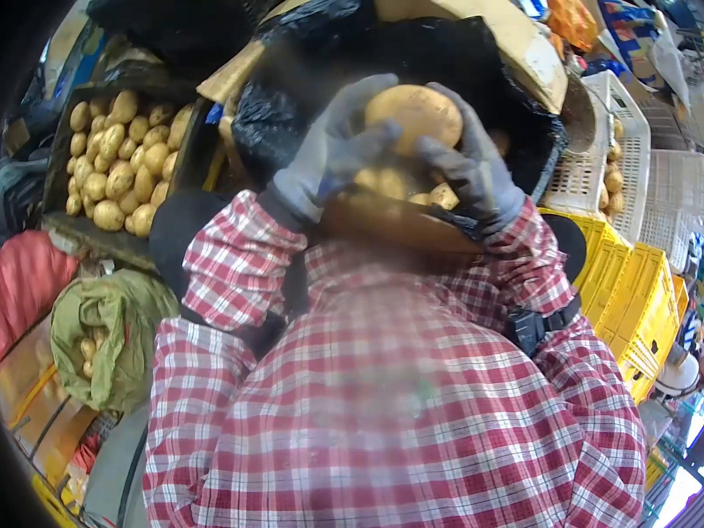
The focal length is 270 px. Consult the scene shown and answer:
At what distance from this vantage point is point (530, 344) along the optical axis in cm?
24.8

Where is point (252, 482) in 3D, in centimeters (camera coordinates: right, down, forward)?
(-6.9, 13.6, 12.1)

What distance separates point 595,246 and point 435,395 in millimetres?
542

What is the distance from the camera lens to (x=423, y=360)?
0.19 metres

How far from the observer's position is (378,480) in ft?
0.39

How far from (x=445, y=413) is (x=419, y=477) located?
5.0cm

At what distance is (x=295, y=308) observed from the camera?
0.34m

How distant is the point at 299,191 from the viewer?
0.25 meters

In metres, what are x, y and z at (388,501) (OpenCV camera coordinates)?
(0.015, 0.132, 0.106)

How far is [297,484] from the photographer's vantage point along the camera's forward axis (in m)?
0.12

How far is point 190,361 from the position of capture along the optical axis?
0.683 feet

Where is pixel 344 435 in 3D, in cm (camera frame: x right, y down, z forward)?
(-0.8, 10.7, 14.6)

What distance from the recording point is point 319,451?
5.21 inches

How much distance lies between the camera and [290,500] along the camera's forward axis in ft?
0.35
